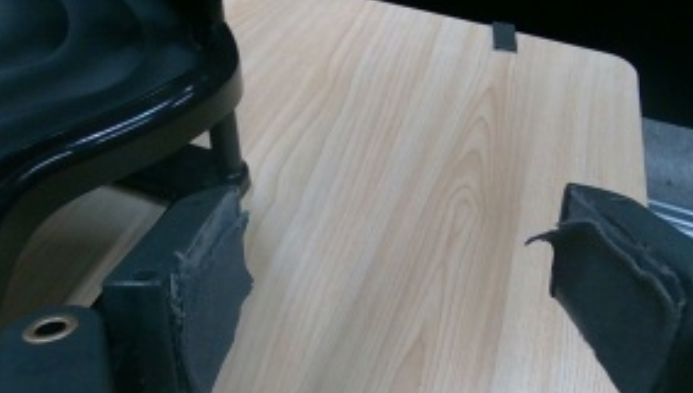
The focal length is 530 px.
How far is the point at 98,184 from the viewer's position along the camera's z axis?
19.9 centimetres

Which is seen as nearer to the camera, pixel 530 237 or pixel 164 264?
pixel 164 264

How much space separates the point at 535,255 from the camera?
30.7 cm

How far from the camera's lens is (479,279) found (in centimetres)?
29.3

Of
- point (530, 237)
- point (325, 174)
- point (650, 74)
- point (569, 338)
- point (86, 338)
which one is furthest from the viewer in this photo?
point (650, 74)

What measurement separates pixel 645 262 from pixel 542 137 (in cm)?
33.7

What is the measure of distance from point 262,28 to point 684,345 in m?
0.440

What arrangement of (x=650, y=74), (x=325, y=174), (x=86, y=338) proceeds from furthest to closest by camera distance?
(x=650, y=74), (x=325, y=174), (x=86, y=338)

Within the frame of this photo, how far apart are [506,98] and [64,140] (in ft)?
1.049

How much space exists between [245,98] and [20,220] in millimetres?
231

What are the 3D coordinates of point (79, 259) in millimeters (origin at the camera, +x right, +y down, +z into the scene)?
(-143, 34, 286)

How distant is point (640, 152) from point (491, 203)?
0.439 feet

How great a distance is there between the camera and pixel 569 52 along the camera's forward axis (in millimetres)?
467

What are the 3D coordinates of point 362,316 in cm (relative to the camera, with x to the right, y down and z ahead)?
(0.8, 6.2, 27.2)

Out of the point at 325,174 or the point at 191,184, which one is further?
the point at 325,174

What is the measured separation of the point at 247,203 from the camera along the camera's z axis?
32.1cm

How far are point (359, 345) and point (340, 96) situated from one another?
0.204 metres

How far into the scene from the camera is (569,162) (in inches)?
14.43

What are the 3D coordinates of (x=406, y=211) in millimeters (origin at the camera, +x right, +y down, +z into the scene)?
(37, 9, 325)

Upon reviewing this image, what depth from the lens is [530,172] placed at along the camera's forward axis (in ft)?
1.172

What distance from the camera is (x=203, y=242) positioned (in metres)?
0.088

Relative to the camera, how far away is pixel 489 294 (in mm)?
286

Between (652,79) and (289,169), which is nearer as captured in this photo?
(289,169)
